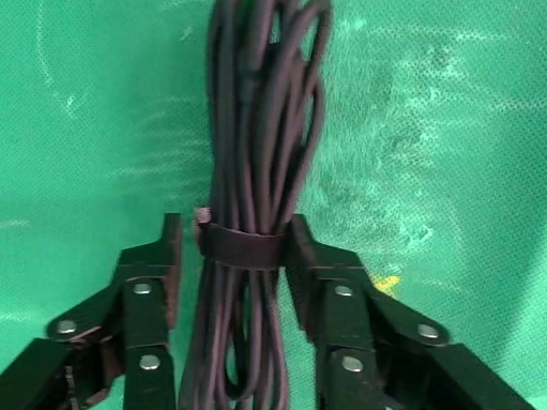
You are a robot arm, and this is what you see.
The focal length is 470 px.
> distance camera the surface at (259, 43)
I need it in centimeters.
~13.5 cm
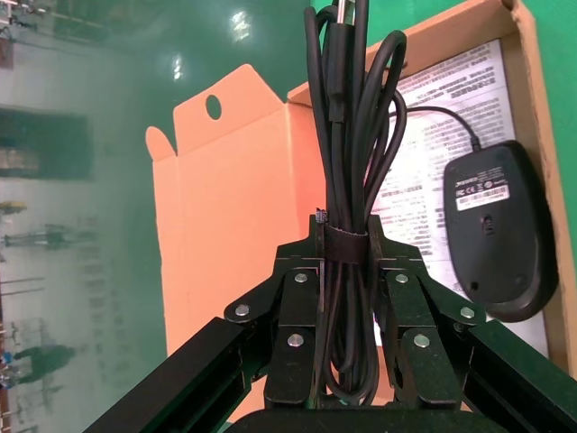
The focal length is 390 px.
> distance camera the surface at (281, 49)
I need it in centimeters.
~37.4 cm
